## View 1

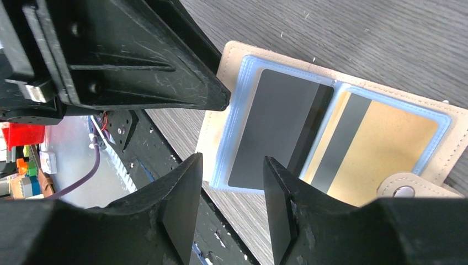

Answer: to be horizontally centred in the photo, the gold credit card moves left.
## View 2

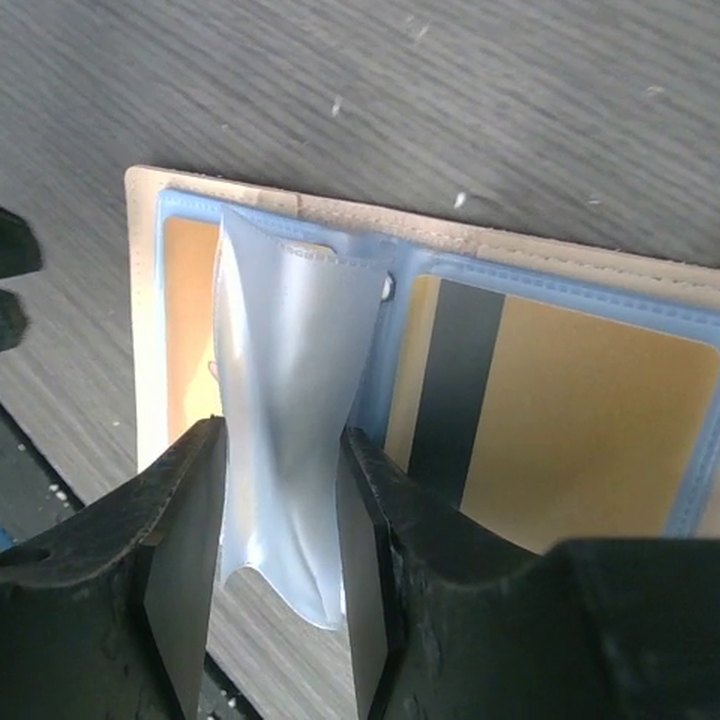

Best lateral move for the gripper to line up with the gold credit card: right.
